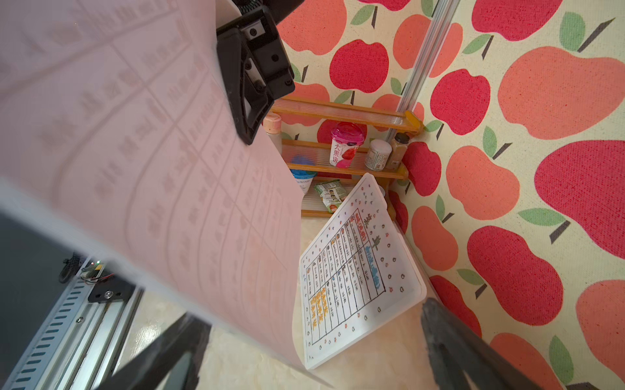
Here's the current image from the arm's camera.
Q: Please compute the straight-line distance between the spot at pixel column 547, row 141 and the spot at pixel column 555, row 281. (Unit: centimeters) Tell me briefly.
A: 24.0 cm
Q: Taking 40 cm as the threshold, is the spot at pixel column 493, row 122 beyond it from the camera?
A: yep
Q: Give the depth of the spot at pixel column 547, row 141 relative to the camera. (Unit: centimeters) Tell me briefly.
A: It's roughly 40.9 cm from the lens.
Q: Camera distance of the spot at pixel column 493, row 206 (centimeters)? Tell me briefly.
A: Roughly 49.3 cm.
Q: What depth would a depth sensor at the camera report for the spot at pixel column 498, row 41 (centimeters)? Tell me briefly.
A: Close to 49.4 cm.
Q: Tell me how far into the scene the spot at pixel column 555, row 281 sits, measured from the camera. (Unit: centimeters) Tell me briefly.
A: It's roughly 39.0 cm from the lens.
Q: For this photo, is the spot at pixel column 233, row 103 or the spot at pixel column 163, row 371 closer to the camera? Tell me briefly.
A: The spot at pixel column 163, row 371 is in front.
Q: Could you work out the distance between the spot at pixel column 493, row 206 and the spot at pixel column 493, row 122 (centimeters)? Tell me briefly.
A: I get 18.0 cm.
